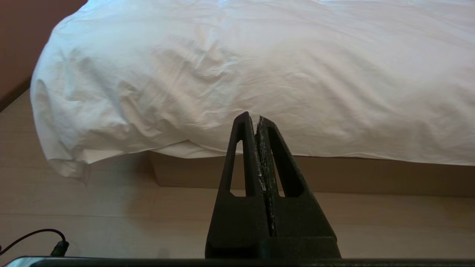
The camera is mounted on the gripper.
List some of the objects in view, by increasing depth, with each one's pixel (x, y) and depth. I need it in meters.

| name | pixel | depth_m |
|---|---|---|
| white duvet | [393, 79] | 0.490 |
| brown bed base | [358, 175] | 0.857 |

